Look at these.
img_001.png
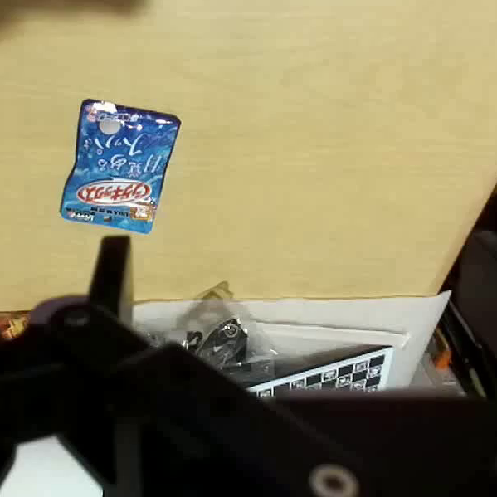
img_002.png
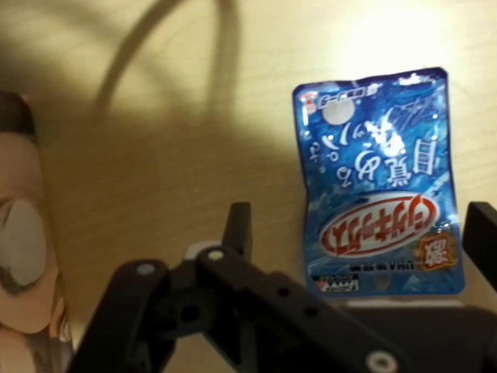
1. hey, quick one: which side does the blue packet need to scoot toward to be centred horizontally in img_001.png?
right
